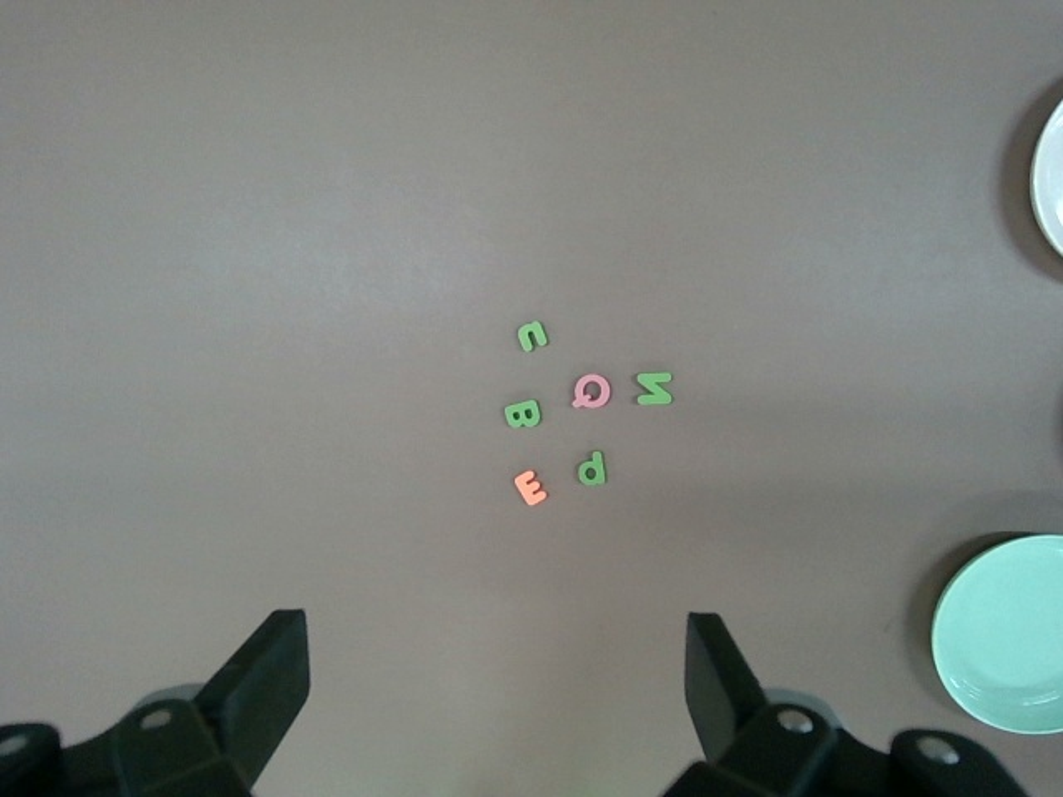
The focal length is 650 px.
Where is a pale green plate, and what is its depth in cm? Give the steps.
Position in the image: (999, 621)
Opposite edges: (997, 547), (997, 726)
Span in pixels = 726 - 547 = 179 px
Real span: about 17.5 cm
Depth = focal length * real span / span in pixels = 650 * 17.5 / 179 = 63.5 cm
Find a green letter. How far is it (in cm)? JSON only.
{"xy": [651, 381], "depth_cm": 61.2}
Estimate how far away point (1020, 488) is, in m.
0.611
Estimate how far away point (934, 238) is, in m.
0.586
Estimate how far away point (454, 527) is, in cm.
64.4
